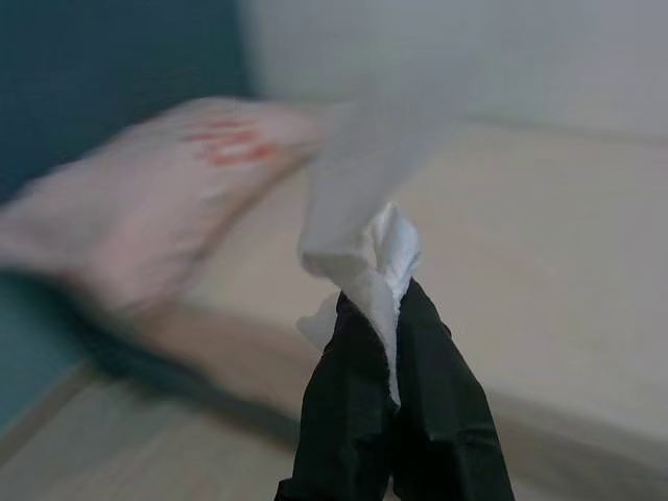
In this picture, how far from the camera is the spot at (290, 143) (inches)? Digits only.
36.1

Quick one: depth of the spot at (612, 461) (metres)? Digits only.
0.478

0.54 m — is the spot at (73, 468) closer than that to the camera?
no

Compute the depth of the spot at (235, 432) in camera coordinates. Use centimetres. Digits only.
94.0

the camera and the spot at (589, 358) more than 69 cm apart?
no

